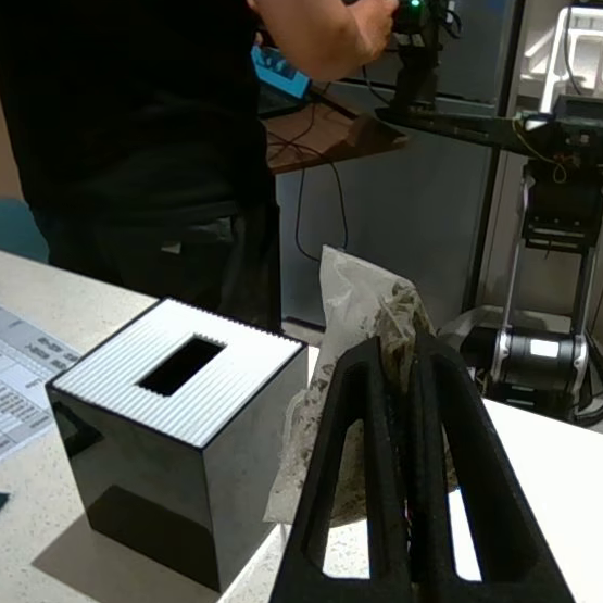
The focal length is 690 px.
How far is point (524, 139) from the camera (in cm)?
127.2
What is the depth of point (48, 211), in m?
0.962
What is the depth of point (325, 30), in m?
0.871
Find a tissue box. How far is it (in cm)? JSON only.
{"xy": [171, 401], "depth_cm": 46.4}
